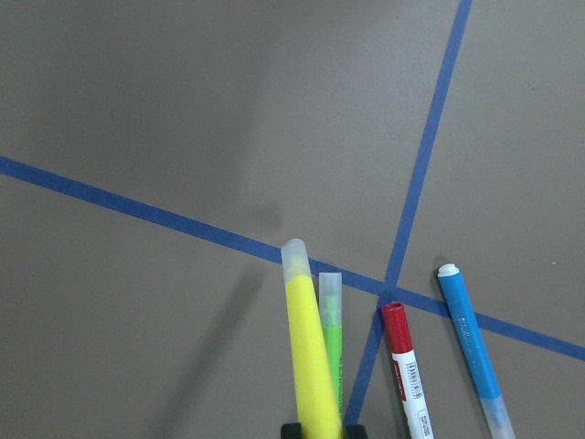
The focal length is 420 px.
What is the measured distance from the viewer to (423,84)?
12.38 inches

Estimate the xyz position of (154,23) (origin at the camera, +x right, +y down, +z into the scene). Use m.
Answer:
(-0.091, -0.130, 0.279)

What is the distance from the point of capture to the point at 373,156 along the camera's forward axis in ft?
0.996

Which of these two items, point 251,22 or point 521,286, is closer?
point 251,22

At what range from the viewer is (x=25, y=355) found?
252mm

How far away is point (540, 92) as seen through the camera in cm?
33.4

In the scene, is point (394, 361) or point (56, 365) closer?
point (56, 365)

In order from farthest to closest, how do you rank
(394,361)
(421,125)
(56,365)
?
(421,125)
(394,361)
(56,365)

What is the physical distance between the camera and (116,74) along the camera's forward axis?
27.2 cm

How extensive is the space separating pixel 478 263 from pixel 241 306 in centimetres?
17.7

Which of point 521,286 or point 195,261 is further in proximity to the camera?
point 521,286

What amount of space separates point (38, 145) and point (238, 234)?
0.134 metres

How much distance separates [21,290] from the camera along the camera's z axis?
254 millimetres

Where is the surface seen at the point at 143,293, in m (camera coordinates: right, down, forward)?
(-0.094, 0.045, 0.268)

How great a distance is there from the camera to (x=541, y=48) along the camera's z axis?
33.6cm

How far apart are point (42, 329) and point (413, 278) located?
9.59 inches

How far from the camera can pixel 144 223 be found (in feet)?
0.887

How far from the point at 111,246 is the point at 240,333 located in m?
0.099

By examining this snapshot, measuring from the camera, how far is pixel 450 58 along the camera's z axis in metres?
0.320

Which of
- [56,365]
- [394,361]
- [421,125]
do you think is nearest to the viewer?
[56,365]

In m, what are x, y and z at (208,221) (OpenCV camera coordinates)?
(-0.055, 0.000, 0.278)

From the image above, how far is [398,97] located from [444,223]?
3.87 inches

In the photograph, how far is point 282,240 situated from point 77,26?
190 millimetres
